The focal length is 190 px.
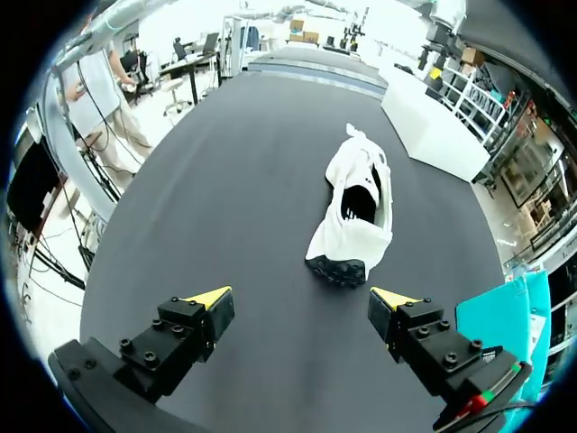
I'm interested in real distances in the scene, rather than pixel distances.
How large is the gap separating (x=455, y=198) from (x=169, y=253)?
665mm

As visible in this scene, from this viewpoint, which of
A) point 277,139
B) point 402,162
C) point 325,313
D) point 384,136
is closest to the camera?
point 325,313

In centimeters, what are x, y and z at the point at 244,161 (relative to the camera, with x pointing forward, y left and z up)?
(34.4, 11.1, 11.8)

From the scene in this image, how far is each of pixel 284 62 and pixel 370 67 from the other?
1141 mm

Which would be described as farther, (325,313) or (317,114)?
(317,114)

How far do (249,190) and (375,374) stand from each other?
0.34 meters

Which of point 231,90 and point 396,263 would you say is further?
point 231,90

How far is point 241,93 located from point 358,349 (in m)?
0.76

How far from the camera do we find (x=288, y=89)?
23.07 inches

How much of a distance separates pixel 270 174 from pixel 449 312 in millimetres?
416

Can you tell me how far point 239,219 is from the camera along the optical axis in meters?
0.28

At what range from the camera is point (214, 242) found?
0.25 m

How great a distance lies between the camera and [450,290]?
25.4 centimetres

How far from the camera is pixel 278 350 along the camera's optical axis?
0.19m

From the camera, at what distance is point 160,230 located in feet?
0.80

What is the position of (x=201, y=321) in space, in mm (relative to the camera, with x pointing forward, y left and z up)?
(70, 46, -46)

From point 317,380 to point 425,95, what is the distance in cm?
96.5

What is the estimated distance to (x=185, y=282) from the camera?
212 millimetres

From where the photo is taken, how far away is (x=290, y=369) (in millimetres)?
176

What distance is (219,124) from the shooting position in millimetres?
410

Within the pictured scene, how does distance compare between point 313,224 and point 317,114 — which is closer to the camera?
point 313,224

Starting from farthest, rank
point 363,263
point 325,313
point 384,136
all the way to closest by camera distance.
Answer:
point 384,136 > point 325,313 > point 363,263

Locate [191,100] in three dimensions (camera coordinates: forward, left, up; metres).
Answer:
(1.995, 1.611, 1.770)
